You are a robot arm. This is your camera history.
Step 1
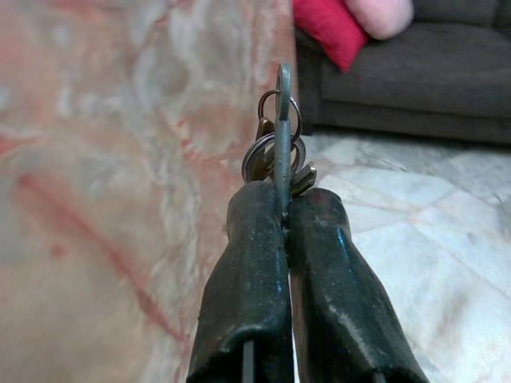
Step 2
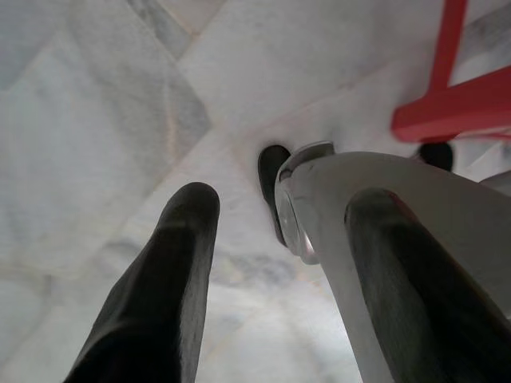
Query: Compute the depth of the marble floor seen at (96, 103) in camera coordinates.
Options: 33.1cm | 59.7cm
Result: 59.7cm
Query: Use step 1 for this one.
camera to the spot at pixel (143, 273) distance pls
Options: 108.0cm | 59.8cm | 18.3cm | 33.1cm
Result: 33.1cm
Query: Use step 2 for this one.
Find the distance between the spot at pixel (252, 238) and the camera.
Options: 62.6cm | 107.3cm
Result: 62.6cm
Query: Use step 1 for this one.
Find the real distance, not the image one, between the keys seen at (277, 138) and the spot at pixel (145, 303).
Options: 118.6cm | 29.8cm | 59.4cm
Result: 29.8cm
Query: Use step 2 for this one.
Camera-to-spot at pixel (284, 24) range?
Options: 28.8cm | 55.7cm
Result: 55.7cm
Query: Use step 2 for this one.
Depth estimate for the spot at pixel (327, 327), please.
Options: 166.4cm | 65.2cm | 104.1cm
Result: 65.2cm
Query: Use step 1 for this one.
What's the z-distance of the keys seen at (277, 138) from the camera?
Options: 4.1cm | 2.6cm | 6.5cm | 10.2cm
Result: 10.2cm
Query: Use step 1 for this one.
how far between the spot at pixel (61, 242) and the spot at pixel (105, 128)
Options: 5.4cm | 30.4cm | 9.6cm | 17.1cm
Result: 9.6cm
